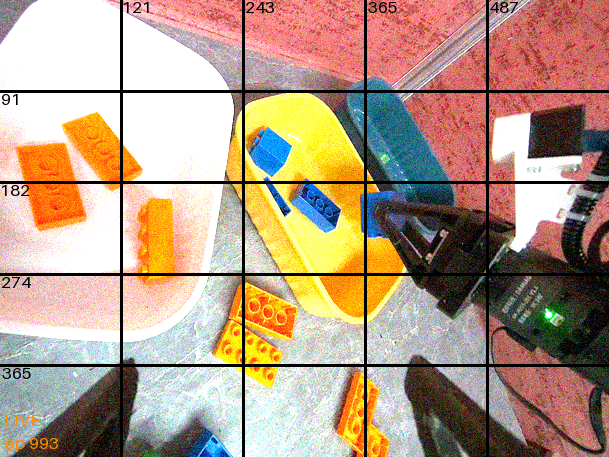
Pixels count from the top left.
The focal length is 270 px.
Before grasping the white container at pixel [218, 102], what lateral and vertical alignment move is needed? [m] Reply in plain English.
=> 0.051 m left and 0.060 m up should do it.
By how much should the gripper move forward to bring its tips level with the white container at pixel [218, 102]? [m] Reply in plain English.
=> 0.238 m.
